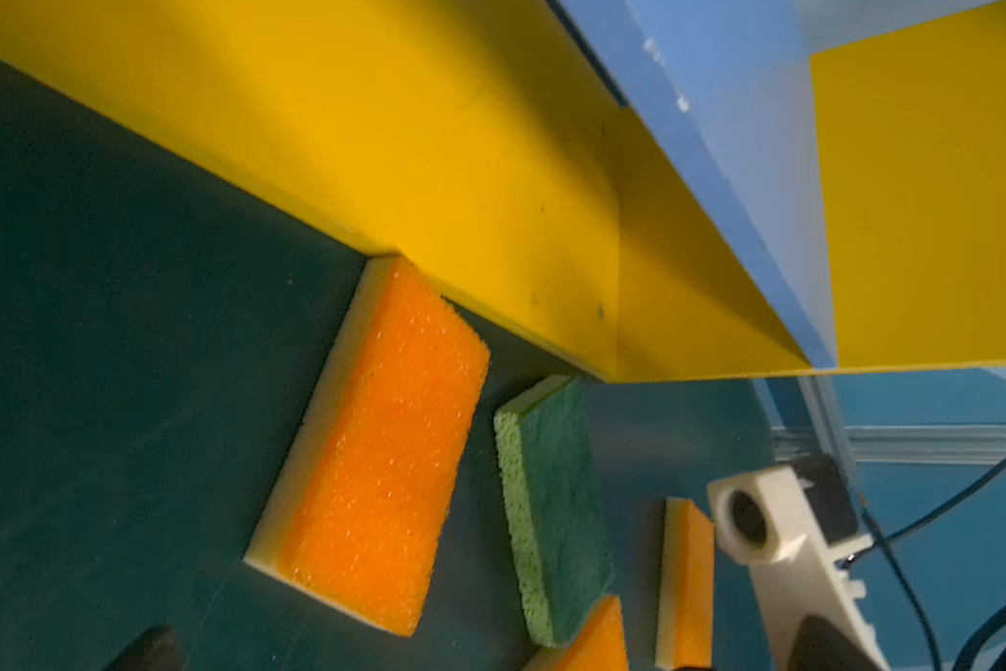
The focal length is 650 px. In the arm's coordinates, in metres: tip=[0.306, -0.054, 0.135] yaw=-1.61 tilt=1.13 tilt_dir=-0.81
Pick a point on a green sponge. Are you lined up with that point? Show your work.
Green sponge: at (561, 563)
Going straight down, the gripper lands at: (53, 575)
Offset right in the picture: about 0.230 m
Offset up in the picture: about -0.024 m
Picture right, in the arm's axes = (cos(yaw), sin(yaw)) = (cos(-1.61), sin(-1.61)) = (-0.039, -0.999)
Picture up, in the arm's axes = (-sin(yaw), cos(yaw)) = (0.999, -0.039)
Move = offset right * picture right + offset up * picture up = 0.230 * (-0.039, -0.999) + (-0.024) * (0.999, -0.039) = (-0.033, -0.229) m
New position = tip + move = (0.306, -0.054) + (-0.033, -0.229) = (0.273, -0.283) m
Length of the move = sqrt((-0.033)^2 + (-0.229)^2) = 0.231 m
Lined up (within 0.02 m)? 0.231 >= 0.02, so no
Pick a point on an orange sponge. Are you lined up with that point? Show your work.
Orange sponge: at (684, 615)
Going straight down, the gripper lands at: (53, 575)
Offset right in the picture: about 0.430 m
Offset up in the picture: about -0.081 m
Picture right, in the arm's axes = (cos(yaw), sin(yaw)) = (cos(-1.61), sin(-1.61)) = (-0.039, -0.999)
Picture up, in the arm's axes = (-sin(yaw), cos(yaw)) = (0.999, -0.039)
Move = offset right * picture right + offset up * picture up = 0.430 * (-0.039, -0.999) + (-0.081) * (0.999, -0.039) = (-0.098, -0.426) m
New position = tip + move = (0.306, -0.054) + (-0.098, -0.426) = (0.208, -0.480) m
Length of the move = sqrt((-0.098)^2 + (-0.426)^2) = 0.437 m
Lined up (within 0.02 m)? 0.437 >= 0.02, so no
